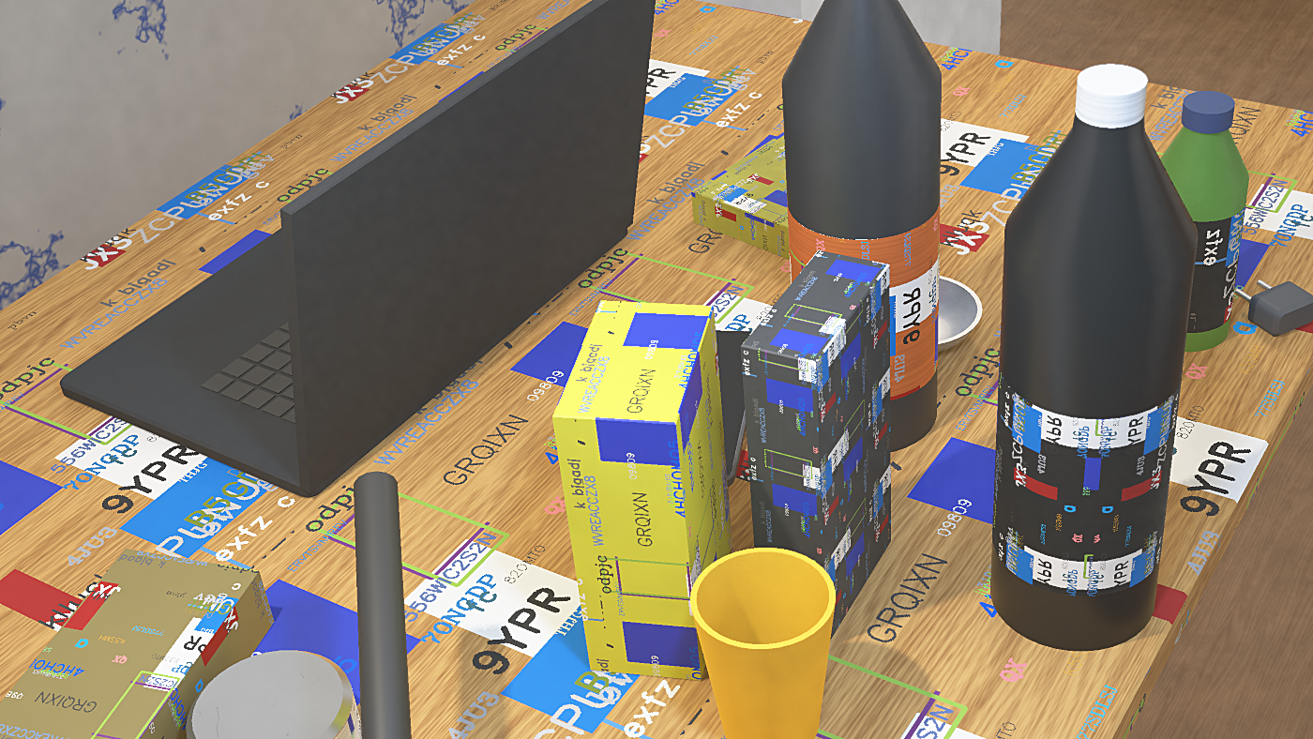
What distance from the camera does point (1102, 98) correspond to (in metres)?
0.751

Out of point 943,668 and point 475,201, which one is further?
point 475,201

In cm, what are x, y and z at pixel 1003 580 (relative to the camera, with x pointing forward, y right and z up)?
(91.5, 18.5, -11.2)

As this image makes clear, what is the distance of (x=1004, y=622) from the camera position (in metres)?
0.929

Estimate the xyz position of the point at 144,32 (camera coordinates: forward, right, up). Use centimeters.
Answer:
(132.1, -39.3, 25.9)

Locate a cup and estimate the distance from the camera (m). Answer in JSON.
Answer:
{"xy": [765, 614], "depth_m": 0.878}

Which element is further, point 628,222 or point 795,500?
point 628,222

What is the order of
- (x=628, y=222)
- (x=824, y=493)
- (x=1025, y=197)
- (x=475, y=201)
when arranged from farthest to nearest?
(x=628, y=222) > (x=475, y=201) > (x=824, y=493) > (x=1025, y=197)

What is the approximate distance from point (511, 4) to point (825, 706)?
0.944 m

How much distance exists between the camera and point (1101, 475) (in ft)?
2.745

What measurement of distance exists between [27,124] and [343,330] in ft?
1.310

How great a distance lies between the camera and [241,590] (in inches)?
37.06

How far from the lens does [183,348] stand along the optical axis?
1.191 metres

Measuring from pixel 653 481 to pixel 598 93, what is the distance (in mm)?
391

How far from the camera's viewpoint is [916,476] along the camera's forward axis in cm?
103.3

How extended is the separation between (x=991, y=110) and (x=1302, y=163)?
0.798ft

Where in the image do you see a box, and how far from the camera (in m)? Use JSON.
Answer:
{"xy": [823, 420], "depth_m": 0.842}

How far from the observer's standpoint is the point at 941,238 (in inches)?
49.00

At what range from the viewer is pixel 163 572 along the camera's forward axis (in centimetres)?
95.9
